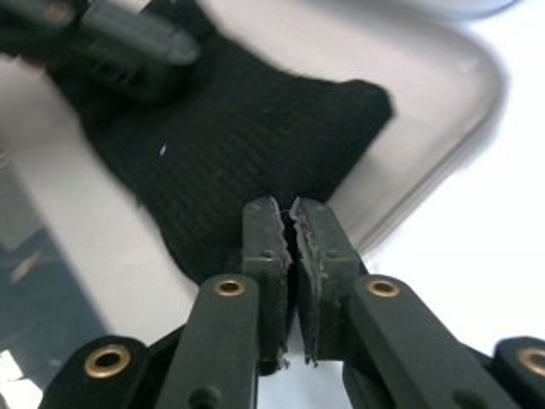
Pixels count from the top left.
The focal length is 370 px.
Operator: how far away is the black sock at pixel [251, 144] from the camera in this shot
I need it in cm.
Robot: 11.2 centimeters
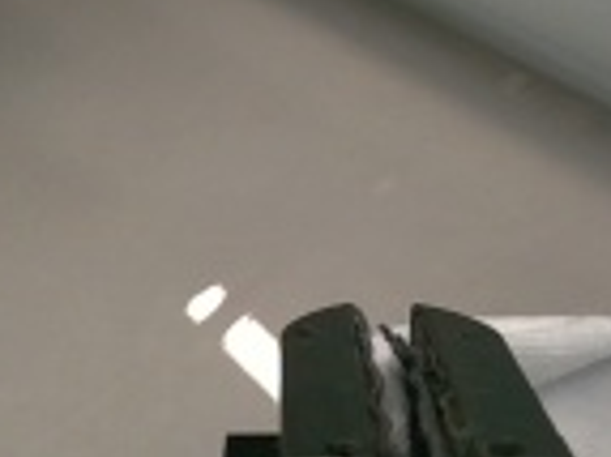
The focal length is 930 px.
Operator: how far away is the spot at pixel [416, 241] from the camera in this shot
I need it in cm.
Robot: 19.2 centimeters
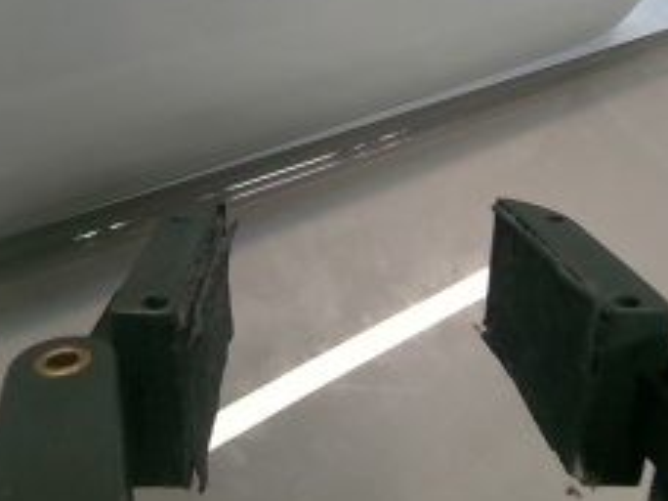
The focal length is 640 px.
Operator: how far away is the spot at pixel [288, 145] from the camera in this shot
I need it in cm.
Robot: 17.1 centimeters
